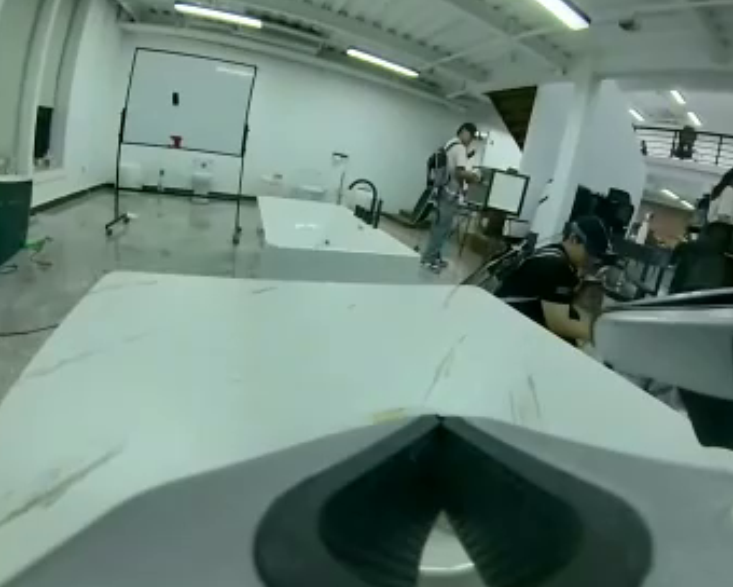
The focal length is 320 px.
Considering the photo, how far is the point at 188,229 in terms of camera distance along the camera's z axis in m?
3.373

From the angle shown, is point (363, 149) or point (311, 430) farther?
point (363, 149)

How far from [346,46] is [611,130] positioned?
13.409 ft

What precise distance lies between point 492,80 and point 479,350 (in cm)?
501.0

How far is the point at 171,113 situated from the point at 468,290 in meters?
3.350

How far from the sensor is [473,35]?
3159 millimetres

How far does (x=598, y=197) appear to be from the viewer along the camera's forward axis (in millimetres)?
3366

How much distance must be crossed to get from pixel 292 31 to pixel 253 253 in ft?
11.240

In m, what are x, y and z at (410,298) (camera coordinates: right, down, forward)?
(0.080, 0.011, 0.597)

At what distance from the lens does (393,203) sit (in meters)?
5.664

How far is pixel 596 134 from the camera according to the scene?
10.272 feet

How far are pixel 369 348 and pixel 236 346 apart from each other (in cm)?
16.3

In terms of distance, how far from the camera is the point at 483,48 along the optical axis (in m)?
3.335

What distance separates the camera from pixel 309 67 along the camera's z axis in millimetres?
4389

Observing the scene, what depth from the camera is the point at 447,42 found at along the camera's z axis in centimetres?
356.4

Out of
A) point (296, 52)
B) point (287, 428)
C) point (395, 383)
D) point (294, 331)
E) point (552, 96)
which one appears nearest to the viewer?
point (287, 428)

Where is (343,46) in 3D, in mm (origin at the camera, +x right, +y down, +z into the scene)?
(-492, -3688, 4141)

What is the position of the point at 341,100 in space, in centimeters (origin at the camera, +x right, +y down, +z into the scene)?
(-49.0, -302.3, 465.1)

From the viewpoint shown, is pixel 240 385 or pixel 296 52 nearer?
pixel 240 385

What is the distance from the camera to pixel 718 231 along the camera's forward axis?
107.2cm

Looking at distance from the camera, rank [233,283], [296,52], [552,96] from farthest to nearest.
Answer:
[296,52], [552,96], [233,283]

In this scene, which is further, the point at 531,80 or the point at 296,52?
the point at 296,52

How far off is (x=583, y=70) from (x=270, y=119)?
4.451 metres
